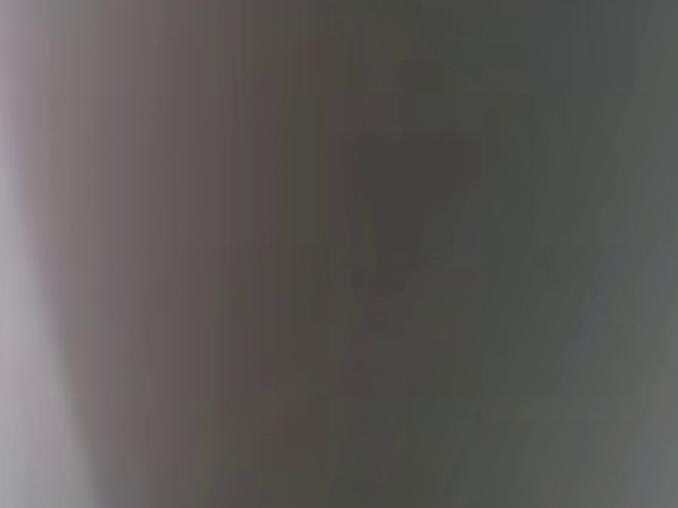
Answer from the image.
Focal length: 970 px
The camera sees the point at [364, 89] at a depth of 4.6 centimeters.
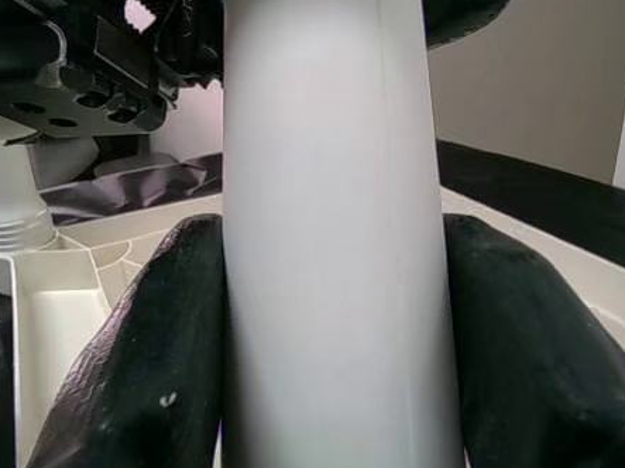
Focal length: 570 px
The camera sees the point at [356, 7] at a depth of 7.6 centimeters.
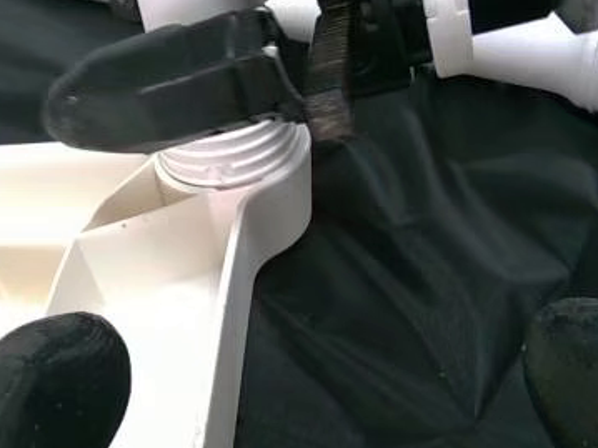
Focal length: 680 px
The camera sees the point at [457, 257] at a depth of 24.2 centimeters.
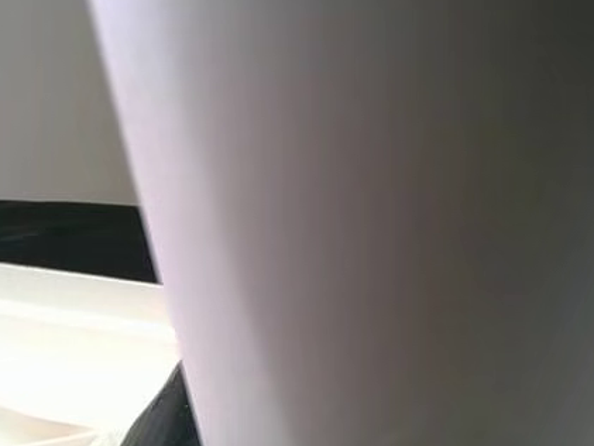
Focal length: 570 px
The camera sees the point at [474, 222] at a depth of 4.4 centimeters.
